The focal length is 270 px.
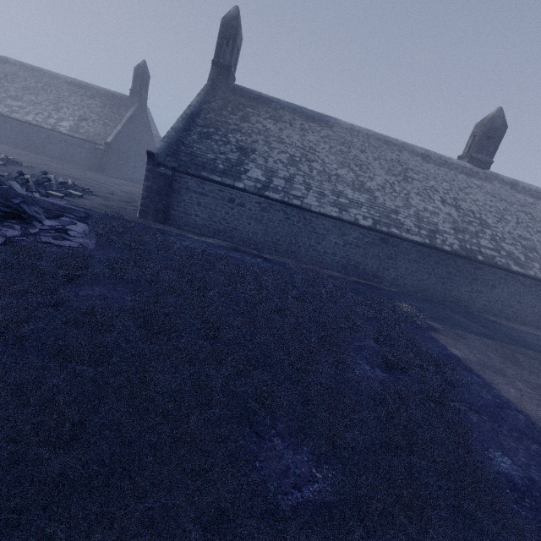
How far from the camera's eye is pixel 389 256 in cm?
1477

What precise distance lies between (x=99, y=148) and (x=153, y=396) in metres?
32.4

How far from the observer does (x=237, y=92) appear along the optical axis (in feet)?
57.8

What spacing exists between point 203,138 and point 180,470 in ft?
51.1

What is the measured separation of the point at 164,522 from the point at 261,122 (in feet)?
59.9

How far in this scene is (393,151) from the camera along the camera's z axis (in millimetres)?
18484

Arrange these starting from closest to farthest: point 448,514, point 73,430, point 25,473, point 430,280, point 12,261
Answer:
point 25,473, point 73,430, point 448,514, point 12,261, point 430,280

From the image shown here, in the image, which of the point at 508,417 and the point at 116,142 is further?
the point at 116,142

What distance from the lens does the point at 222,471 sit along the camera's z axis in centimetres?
242

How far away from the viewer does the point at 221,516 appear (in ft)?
7.91

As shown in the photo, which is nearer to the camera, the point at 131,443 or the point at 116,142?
the point at 131,443

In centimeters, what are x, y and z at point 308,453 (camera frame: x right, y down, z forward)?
(49, 237, 350)

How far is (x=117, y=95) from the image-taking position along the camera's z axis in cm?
3183

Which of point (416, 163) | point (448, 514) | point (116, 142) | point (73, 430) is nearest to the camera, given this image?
point (73, 430)

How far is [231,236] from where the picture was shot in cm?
1439

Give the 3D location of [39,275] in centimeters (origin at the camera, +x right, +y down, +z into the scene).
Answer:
(-442, 9, 517)

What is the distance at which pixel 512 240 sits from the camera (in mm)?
16281

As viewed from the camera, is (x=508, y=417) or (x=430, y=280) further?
(x=430, y=280)

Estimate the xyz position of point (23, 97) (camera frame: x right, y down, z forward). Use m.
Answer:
(-26.05, -18.21, 28.50)

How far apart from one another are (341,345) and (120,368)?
13.6 ft

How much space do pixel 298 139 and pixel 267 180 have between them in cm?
447

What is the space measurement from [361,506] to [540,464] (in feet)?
13.9

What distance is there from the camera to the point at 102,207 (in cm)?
1360
